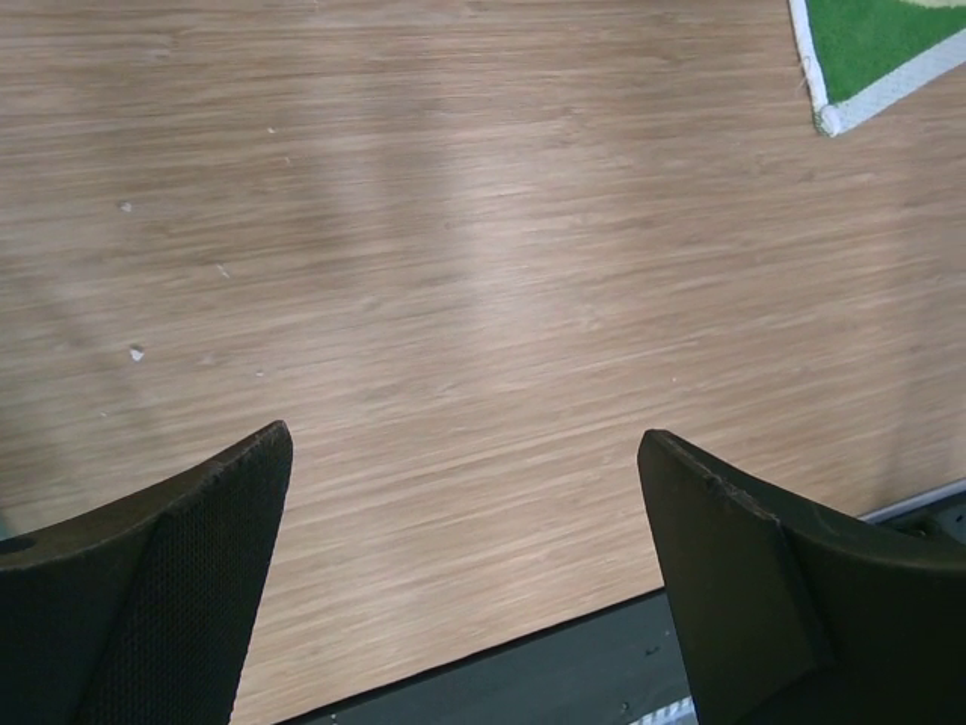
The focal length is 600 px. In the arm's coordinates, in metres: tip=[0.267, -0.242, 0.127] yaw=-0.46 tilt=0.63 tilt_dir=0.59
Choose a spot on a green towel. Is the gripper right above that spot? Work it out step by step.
Green towel: at (870, 52)
Where the gripper would land: (380, 323)
Error right in the image ≈ 0.244 m
Error up in the image ≈ 0.116 m
Image right, in the arm's axes = (cos(yaw), sin(yaw)) = (cos(-0.46), sin(-0.46)) = (0.896, -0.444)
Image up, in the arm's axes = (-sin(yaw), cos(yaw)) = (0.444, 0.896)
Move = error right · image right + error up · image up = 0.244 · (0.896, -0.444) + 0.116 · (0.444, 0.896) = (0.270, -0.004) m
Target = tip + move = (0.267, -0.242) + (0.270, -0.004) = (0.537, -0.246) m
Distance to move = √(0.270² + (-0.004)²) = 0.270 m
Lined up (within 0.02 m)? 0.270 ≥ 0.02, so no
